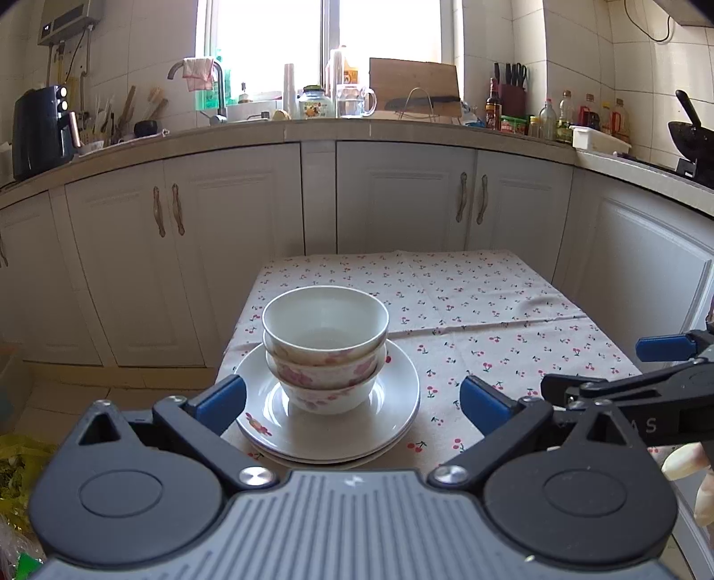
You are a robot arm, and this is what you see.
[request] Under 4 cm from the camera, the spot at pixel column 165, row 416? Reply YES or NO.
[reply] NO.
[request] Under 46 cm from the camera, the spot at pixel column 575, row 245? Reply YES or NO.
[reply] NO.
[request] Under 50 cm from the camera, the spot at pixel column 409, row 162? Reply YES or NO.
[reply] NO.
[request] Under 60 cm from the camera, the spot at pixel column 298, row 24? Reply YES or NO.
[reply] NO.
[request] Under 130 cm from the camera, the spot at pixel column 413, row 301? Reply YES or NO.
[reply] YES.
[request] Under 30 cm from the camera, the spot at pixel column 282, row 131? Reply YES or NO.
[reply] NO.
